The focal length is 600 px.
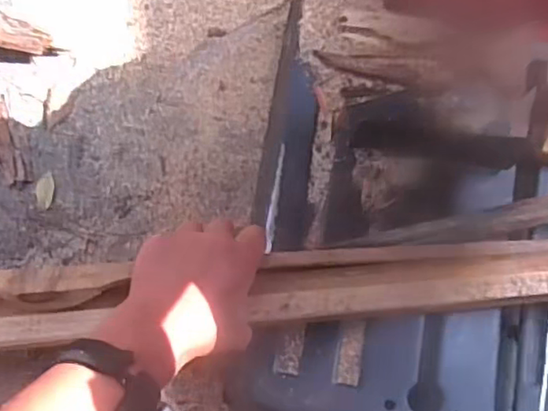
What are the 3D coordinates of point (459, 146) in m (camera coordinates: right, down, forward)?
(0.162, -0.050, 0.562)

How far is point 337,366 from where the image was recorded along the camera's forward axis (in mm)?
499

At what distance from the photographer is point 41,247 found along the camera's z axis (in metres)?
0.56

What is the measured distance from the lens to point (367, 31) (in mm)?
580

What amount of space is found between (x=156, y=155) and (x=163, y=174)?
21 mm

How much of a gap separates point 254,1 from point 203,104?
127 mm

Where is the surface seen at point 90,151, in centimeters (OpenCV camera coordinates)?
(-18.3, -5.2, 59.7)

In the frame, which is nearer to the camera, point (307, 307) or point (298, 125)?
point (307, 307)

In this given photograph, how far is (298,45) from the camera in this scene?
1.874 ft

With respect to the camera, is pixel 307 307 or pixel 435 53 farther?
pixel 435 53

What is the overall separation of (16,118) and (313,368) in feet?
1.23

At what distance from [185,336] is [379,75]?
12.38 inches

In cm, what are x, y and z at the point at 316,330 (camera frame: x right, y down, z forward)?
(3.5, 10.5, 50.1)

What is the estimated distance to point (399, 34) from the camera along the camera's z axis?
58.2 centimetres

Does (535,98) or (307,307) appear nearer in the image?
(307,307)

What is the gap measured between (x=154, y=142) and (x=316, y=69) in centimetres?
17.3

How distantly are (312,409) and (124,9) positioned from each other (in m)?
0.44

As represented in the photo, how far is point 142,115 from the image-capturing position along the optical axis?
0.61 m

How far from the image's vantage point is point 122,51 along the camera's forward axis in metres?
0.63

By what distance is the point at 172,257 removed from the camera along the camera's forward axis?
0.41 m

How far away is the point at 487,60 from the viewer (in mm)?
583
